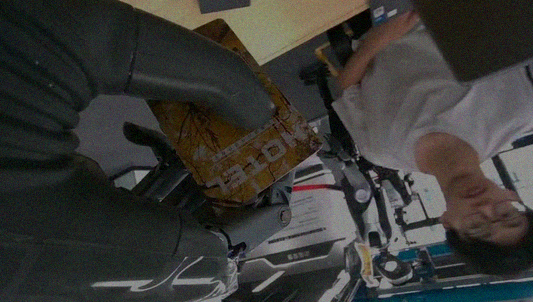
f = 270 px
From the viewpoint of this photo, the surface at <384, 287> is 4.1 m away.
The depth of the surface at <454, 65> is 0.2 m.
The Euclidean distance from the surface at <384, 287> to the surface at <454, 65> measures 4.7 m.
